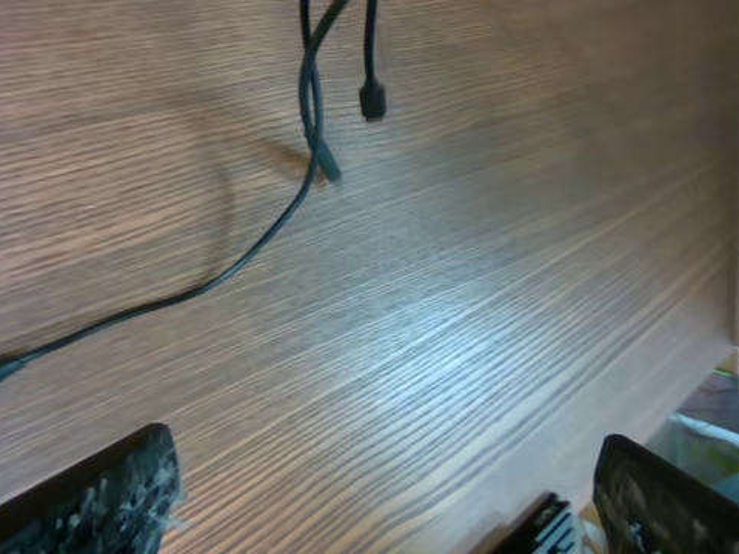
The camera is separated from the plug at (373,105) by 279 mm.
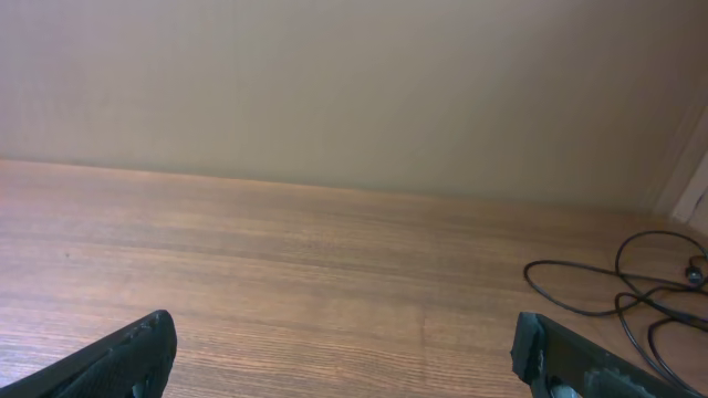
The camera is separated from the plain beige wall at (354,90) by 586 mm.
